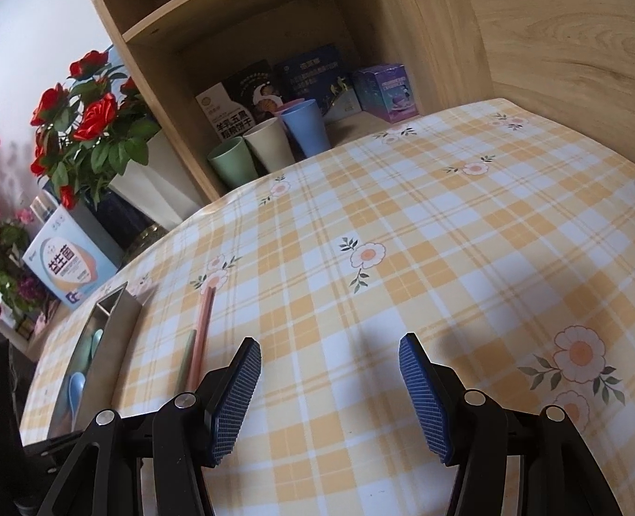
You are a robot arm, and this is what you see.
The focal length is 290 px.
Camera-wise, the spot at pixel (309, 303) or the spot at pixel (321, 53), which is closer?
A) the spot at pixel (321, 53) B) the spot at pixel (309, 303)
B
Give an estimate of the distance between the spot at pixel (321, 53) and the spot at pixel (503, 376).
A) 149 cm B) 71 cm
B
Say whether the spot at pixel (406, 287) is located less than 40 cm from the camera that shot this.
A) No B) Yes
B
